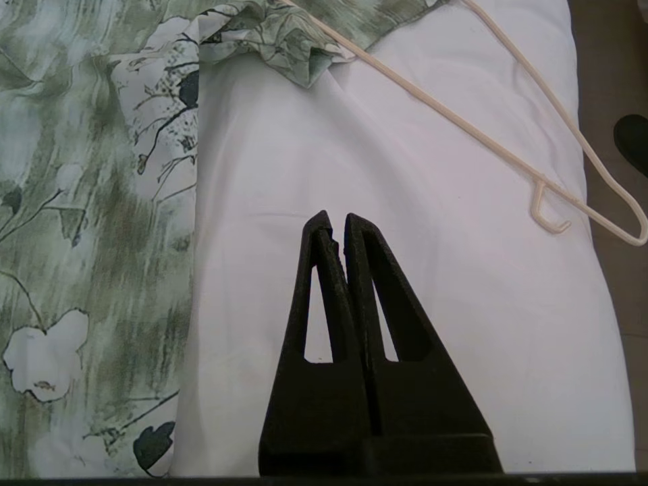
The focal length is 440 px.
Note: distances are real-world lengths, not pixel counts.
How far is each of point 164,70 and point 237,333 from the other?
0.445 ft

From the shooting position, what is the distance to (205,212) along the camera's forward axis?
0.746 feet

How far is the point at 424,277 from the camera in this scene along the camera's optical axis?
0.752 feet

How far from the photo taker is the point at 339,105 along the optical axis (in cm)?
25.8

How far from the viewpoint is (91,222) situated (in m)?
0.22

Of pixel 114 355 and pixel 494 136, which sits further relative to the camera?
pixel 494 136

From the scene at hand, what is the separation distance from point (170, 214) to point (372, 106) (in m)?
0.14

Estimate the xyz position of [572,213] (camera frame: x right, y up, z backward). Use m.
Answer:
(0.145, 0.017, -0.258)

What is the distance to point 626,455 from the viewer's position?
21.6 centimetres

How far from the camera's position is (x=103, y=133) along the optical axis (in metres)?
0.24

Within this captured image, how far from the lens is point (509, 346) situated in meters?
0.22

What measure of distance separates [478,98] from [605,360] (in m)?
0.17

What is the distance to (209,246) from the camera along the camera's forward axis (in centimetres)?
22.2

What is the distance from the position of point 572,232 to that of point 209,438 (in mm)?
224

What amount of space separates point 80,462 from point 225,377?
0.07m

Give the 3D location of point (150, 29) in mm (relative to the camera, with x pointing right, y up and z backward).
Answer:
(-114, 139, -277)

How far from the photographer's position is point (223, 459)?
189 millimetres

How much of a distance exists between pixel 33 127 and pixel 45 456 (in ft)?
0.56

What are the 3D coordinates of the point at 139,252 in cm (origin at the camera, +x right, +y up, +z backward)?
(-9.1, -0.5, -20.8)
